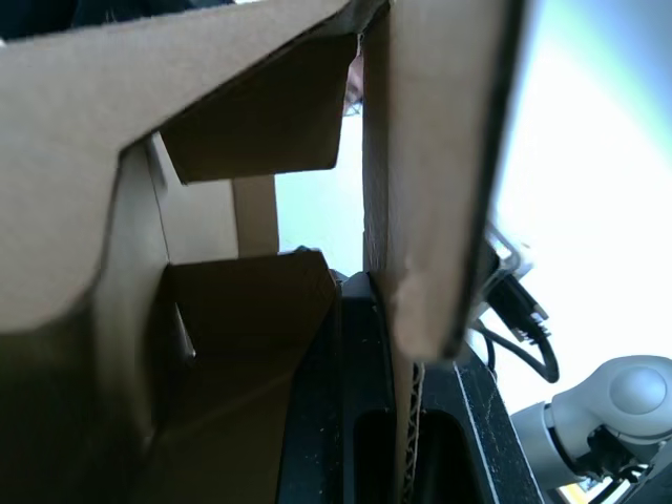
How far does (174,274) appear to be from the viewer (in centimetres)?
12.3

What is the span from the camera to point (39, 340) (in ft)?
0.258

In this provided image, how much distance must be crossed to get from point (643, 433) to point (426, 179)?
33.9 centimetres

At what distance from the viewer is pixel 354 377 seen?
2.46 inches

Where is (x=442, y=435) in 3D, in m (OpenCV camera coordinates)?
(0.016, 0.027, 0.061)

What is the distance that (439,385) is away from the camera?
0.207 ft

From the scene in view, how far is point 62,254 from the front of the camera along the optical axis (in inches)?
2.37

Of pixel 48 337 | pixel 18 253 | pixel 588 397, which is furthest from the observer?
pixel 588 397

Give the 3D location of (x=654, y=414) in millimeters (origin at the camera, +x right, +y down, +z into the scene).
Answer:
(220, 113, 282)

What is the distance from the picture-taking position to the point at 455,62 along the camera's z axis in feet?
0.143

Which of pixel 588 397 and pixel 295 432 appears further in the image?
pixel 588 397

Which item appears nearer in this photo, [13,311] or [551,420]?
[13,311]

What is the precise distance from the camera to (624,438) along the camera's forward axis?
0.970 feet

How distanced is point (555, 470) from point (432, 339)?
351mm

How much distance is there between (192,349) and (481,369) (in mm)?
97

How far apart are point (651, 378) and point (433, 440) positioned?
31.5cm

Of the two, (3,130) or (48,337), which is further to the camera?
(48,337)

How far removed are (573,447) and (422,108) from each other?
356 mm

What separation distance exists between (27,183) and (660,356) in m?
0.377

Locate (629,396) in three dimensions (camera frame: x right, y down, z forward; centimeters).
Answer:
(20.9, 10.4, 29.0)

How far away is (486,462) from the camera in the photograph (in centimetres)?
5.6

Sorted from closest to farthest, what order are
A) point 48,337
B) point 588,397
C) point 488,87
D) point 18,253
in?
point 488,87, point 18,253, point 48,337, point 588,397

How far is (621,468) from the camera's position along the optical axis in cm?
30.2
